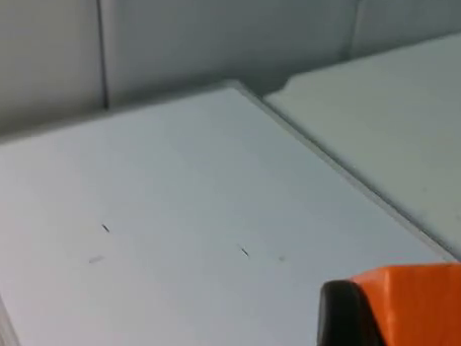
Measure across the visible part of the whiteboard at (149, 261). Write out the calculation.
Actual size ≈ 36.7 cm
Edge pixels: (1, 301), (373, 202)
Size in the image = √((373 − 1)² + (301 − 202)²) = 385 px
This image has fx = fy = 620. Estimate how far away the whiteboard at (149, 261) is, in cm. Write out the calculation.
Depth = focal length × actual size / size in the image = 620 × 36.7 / 385 = 59.1 cm
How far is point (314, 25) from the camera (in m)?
0.91
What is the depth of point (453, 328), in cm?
10.6
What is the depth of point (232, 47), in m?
0.85
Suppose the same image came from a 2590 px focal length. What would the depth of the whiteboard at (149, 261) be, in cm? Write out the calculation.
Depth = focal length × actual size / size in the image = 2590 × 36.7 / 385 = 246.9 cm
